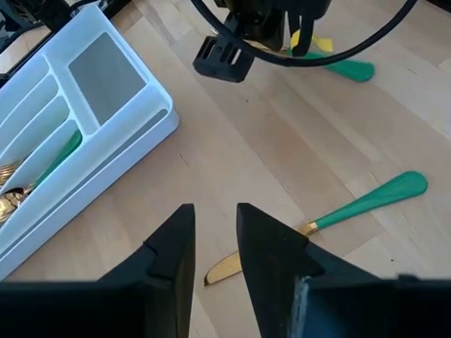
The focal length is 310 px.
Question: Identify whether the green handle near (408, 184) is left or right of the gripper in the image.
Answer: Aligning the TCP with the green handle near (408, 184) requires a shift to the right.

Question: Estimate depth: the green handle near (408, 184). (Unit: inches)
Answer: Relative to the camera, the green handle near (408, 184) sits at a depth of 10.8 in.

